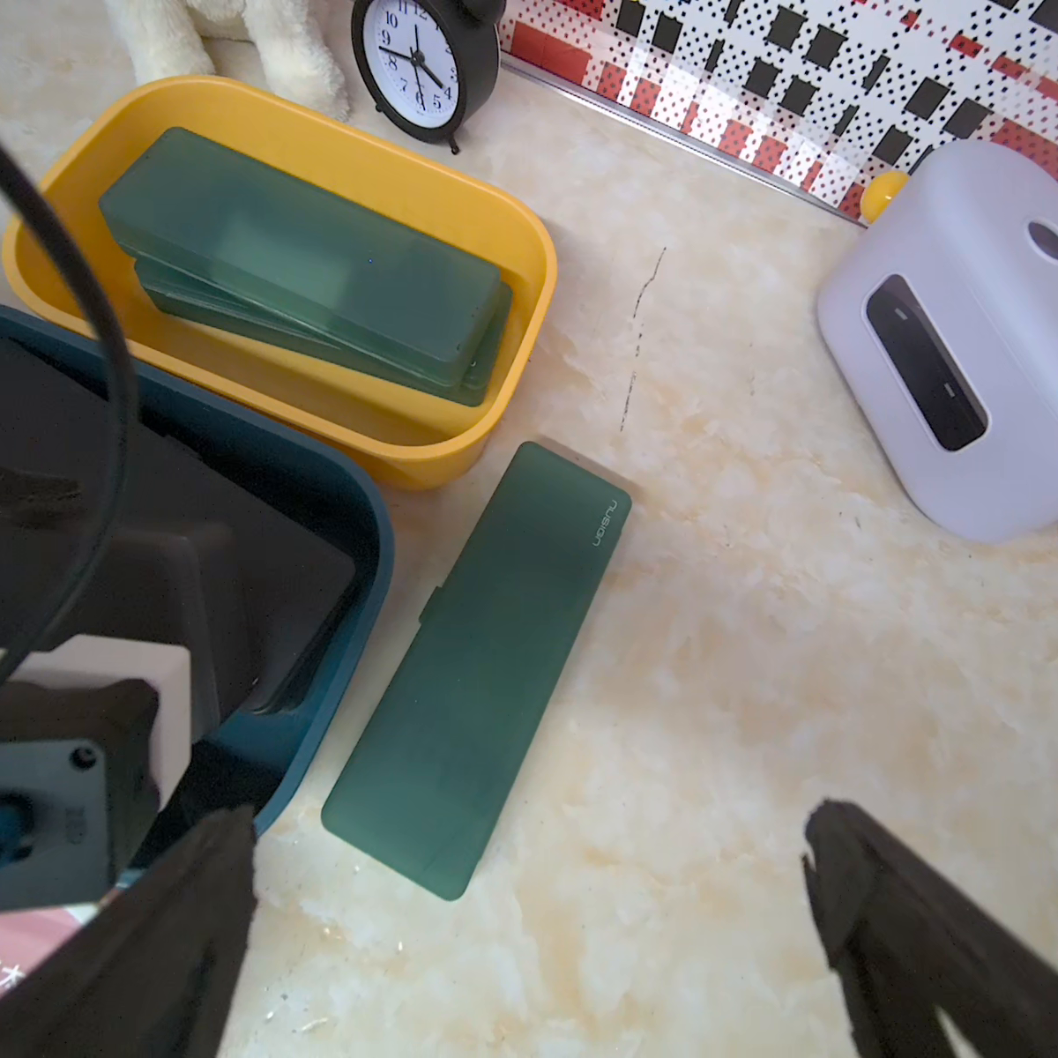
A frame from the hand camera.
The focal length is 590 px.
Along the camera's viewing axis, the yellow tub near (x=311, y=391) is 34 cm out.
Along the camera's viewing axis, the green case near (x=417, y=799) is 26 cm out.
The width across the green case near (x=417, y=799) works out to 7 cm.
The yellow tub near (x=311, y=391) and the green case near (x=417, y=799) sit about 22 cm from each other.
